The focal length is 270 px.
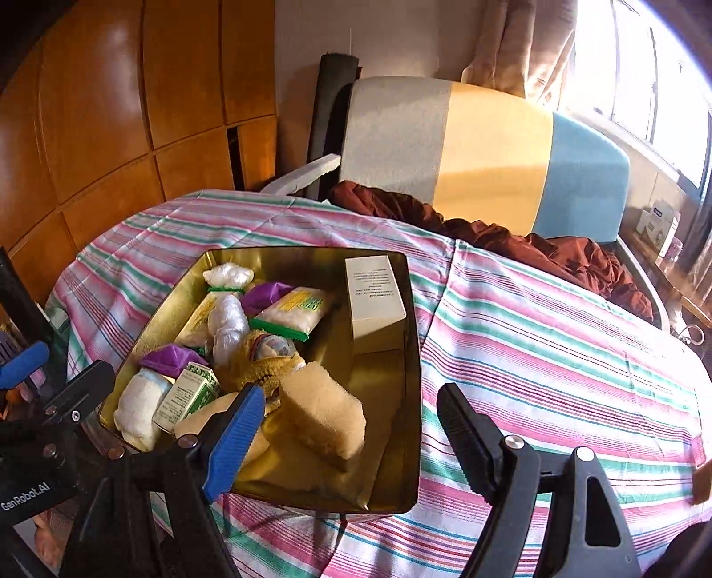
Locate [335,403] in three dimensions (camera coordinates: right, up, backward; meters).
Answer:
(-0.010, -0.062, -0.175)

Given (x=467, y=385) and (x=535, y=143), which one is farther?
(x=535, y=143)

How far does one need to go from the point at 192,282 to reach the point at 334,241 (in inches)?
8.92

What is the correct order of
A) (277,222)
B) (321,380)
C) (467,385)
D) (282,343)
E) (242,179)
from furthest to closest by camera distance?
(242,179), (277,222), (467,385), (282,343), (321,380)

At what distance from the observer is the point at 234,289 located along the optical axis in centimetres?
33.0

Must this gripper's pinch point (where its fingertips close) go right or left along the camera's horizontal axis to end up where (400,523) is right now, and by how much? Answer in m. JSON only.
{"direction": "right", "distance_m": 0.038}

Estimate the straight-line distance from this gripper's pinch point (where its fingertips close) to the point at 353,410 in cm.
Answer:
5.3

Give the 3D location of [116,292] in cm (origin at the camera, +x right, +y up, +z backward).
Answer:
(-40.3, 3.0, -34.4)

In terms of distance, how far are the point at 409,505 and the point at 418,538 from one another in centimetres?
6.0

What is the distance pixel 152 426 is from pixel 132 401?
0.031 metres

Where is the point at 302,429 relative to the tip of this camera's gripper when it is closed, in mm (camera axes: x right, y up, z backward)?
(-37, -53, -62)

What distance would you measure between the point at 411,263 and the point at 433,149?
66.3cm

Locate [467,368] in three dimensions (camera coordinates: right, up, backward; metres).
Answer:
(0.125, -0.062, -0.269)

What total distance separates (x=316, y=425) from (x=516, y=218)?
95.0 cm

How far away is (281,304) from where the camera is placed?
27.0 cm

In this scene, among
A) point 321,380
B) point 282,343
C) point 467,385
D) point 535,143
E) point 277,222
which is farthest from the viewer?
point 535,143

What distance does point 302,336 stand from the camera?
238 millimetres

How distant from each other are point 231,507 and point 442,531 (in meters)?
0.169

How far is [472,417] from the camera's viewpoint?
0.271 ft

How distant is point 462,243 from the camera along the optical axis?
0.445 meters

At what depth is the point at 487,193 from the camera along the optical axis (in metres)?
0.794

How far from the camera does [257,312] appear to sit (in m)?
0.290

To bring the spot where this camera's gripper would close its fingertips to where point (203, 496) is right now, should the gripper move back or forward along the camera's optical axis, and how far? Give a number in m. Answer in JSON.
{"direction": "back", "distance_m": 0.078}

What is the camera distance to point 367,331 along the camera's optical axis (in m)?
0.256

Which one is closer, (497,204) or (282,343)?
(282,343)

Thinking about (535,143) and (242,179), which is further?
(242,179)

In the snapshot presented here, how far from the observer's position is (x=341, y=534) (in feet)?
0.502
